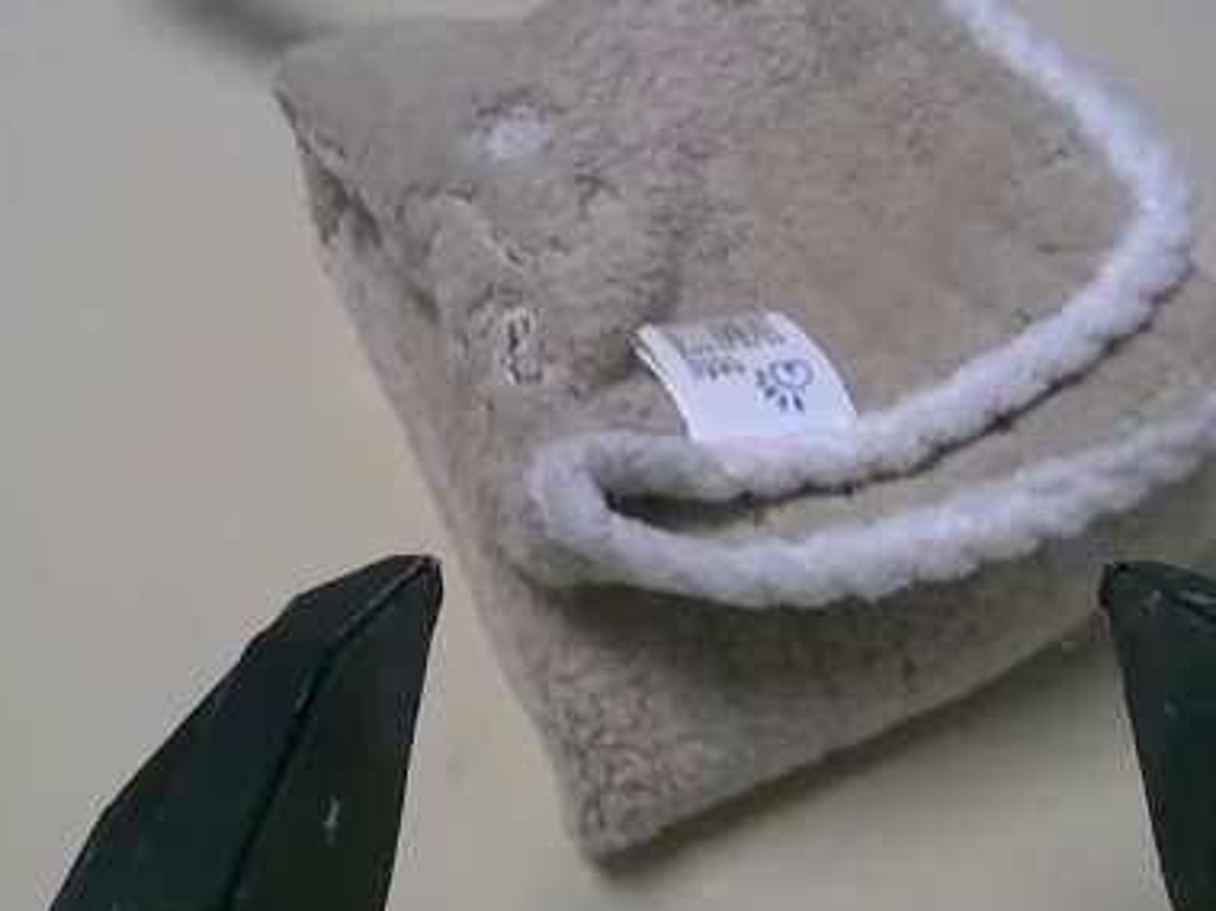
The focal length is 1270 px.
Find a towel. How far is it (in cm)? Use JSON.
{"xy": [784, 309], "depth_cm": 19.6}
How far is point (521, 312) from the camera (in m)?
0.192
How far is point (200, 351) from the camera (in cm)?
23.8
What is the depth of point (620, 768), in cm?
18.0
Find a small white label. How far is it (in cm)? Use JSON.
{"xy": [749, 376], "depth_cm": 18.5}
